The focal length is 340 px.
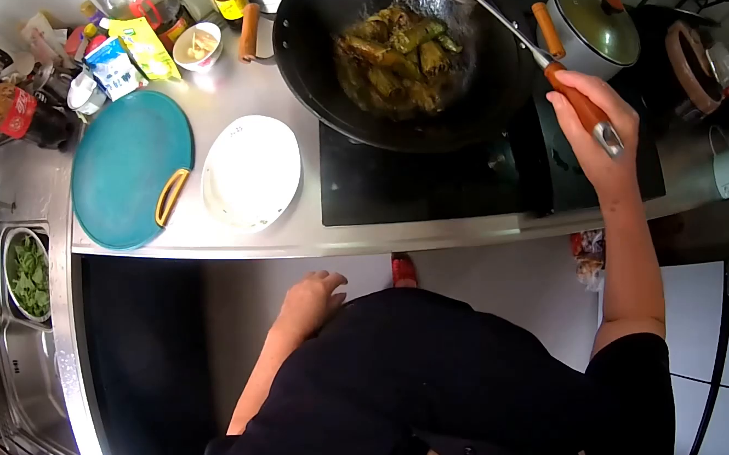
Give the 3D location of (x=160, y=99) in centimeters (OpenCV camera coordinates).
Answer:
(-44.1, -26.9, 59.1)

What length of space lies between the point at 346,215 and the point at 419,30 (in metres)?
0.342

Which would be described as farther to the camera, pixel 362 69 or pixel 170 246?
pixel 170 246

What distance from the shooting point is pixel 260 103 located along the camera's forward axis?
64.9cm

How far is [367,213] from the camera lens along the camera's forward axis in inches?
22.98

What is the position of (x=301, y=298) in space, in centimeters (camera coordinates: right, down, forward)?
(-8.9, 10.4, 47.5)

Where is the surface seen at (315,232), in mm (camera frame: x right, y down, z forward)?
(-85, 9, 584)

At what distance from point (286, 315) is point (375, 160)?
295 mm

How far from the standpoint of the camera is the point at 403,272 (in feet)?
4.307

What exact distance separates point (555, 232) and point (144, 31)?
887 millimetres

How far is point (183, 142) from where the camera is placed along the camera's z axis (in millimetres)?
584

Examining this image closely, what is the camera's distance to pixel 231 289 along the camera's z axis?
1.141 m

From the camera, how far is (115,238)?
1.840ft

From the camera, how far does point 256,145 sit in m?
0.562

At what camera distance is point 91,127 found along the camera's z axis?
0.590 m

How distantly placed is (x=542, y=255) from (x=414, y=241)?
0.962 metres

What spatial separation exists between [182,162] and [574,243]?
1485 millimetres

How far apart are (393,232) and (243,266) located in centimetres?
70.3

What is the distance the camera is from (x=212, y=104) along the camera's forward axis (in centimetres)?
62.0
